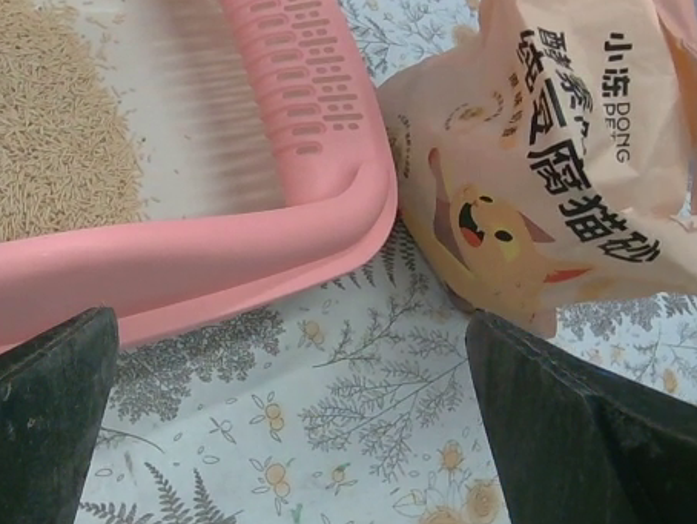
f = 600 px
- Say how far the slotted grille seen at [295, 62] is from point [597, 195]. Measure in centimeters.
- 18.1 centimeters.
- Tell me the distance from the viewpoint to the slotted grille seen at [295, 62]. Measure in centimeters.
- 35.1 centimeters.
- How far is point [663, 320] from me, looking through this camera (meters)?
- 0.592 meters.
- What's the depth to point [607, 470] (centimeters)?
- 8.8 centimeters.
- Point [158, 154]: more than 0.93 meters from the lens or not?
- No.
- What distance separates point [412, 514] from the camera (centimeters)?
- 39.9 centimeters.
